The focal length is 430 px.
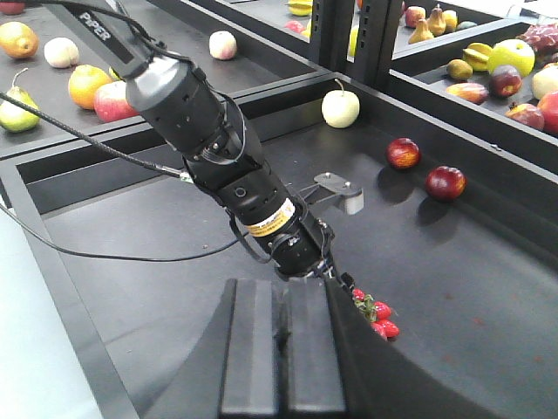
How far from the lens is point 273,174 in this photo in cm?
42.7

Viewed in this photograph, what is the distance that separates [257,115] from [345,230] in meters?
0.355

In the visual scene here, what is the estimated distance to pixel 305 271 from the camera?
0.463m

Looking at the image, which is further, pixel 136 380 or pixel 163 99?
pixel 136 380

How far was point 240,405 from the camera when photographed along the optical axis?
0.072 meters

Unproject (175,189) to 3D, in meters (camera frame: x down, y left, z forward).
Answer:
(-0.012, 0.179, 0.749)

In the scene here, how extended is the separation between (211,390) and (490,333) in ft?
1.846

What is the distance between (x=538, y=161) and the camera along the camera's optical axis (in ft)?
2.686

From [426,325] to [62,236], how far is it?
0.532 metres

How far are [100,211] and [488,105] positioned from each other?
913 mm

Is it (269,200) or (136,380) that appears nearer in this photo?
(269,200)

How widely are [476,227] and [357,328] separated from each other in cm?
68.9

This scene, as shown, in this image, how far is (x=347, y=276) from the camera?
1.693 ft

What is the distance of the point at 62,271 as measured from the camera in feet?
1.657

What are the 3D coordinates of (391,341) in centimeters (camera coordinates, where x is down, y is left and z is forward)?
(17.8, -13.8, 53.1)

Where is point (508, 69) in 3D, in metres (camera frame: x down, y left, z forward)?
(-0.311, -0.561, 1.056)

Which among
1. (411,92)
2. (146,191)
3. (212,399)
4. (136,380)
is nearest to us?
(212,399)

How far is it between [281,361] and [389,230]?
63.6 centimetres

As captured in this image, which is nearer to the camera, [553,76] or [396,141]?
[396,141]

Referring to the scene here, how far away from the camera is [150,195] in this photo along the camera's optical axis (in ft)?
2.410

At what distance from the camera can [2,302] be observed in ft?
1.805

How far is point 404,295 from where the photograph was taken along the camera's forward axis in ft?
1.923

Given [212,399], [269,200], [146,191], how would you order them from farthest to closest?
1. [146,191]
2. [269,200]
3. [212,399]
